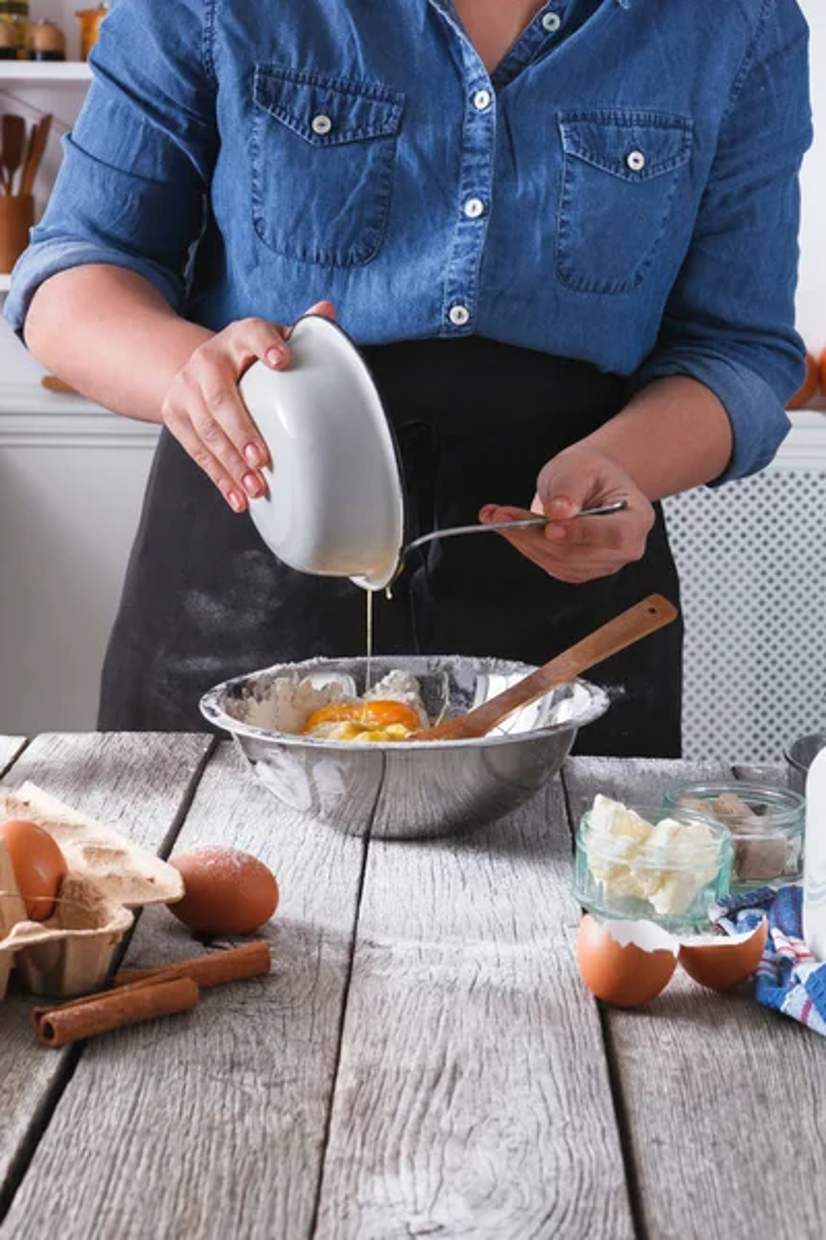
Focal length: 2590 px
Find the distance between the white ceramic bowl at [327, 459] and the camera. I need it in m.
From the lens, the white ceramic bowl at [327, 459] is about 1.44 m away.
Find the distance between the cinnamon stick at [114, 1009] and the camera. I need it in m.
From the lens, the cinnamon stick at [114, 1009] is about 1.28 m away.
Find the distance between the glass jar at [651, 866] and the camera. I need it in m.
From the lens, the glass jar at [651, 866] is about 1.39 m away.
